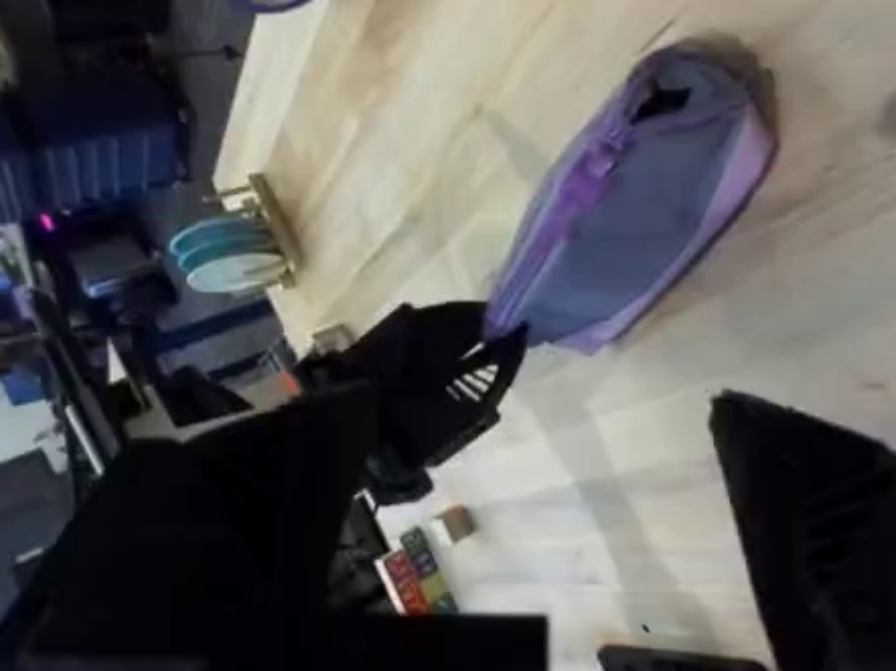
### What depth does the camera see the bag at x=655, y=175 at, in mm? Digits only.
335

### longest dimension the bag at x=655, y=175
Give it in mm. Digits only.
167

